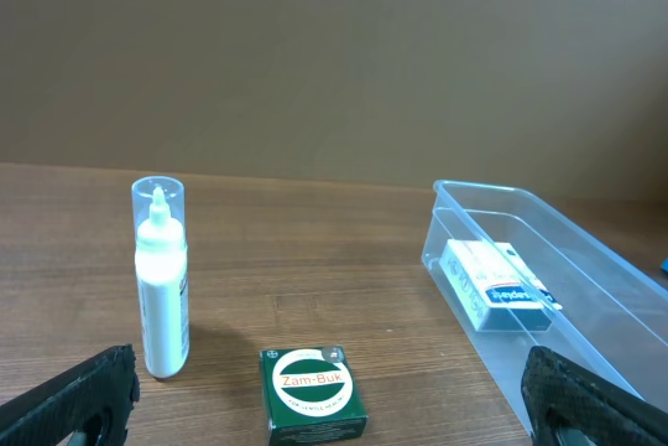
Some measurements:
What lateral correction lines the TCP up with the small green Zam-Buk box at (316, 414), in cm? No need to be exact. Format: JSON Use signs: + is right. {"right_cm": -1}
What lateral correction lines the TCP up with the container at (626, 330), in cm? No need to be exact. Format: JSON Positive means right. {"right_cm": 26}
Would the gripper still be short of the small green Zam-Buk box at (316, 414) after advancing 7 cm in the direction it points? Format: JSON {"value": true}
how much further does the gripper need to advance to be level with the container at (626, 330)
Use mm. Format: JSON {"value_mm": 204}
